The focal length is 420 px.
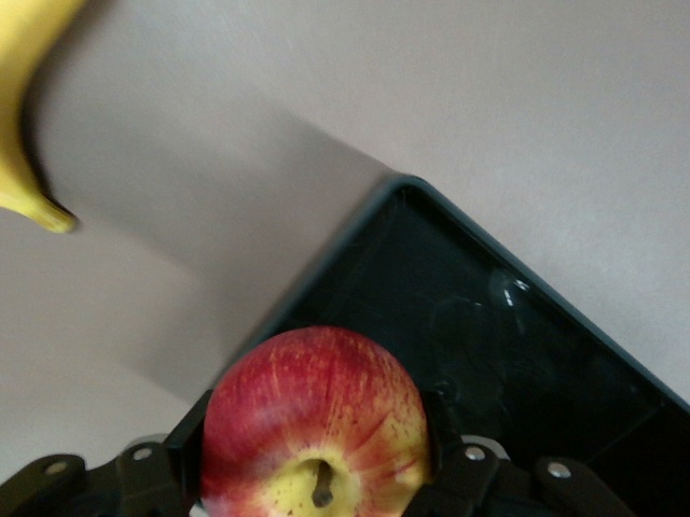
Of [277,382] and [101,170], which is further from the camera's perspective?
[101,170]

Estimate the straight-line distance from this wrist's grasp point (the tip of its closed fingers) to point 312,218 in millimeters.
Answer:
173

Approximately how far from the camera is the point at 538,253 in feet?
1.036

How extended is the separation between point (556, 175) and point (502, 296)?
9.7 cm

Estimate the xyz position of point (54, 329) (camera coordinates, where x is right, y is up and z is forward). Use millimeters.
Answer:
(-239, -54, 336)

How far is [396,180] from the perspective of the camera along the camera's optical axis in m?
0.299

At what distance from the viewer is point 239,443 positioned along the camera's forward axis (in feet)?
0.375

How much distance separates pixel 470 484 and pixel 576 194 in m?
0.267

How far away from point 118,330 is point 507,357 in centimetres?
31.5

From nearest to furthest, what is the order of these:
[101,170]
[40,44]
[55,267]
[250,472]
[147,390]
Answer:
[250,472]
[40,44]
[101,170]
[55,267]
[147,390]

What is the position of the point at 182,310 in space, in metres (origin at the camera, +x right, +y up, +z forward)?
(-0.132, -0.038, 0.331)

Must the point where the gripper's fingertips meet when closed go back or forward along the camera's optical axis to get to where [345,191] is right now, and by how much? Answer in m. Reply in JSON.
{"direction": "forward", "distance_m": 0.137}

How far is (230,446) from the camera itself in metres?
0.115

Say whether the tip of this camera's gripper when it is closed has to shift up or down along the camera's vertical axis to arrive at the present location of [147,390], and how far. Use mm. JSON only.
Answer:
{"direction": "down", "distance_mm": 46}

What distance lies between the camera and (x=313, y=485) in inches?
4.61

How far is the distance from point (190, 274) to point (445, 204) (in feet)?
0.656

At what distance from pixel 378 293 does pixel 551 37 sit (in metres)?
0.209

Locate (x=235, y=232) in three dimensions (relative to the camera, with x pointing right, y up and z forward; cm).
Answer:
(-8.4, 2.3, 31.1)

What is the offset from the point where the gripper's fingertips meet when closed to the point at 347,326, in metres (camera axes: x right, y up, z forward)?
(0.010, 0.012, 0.163)

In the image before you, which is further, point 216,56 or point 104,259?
point 104,259

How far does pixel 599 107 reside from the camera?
284 mm

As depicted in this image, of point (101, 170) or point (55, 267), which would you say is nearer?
point (101, 170)

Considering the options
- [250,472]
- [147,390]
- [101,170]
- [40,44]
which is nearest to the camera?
[250,472]

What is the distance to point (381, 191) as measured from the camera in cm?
30.1

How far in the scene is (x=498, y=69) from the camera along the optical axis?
0.908 ft

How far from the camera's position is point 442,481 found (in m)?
0.095

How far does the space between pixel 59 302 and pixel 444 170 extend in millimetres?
315
